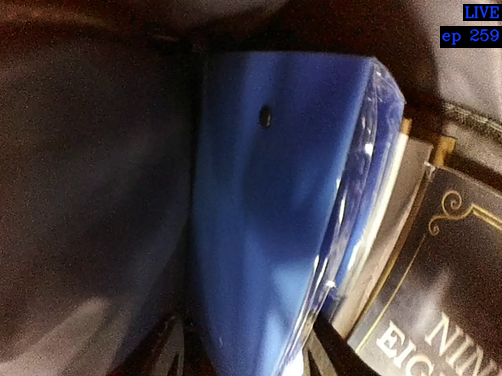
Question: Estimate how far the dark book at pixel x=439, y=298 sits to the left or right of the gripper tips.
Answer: right by 0.073 m

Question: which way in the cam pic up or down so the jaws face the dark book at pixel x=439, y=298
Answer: up

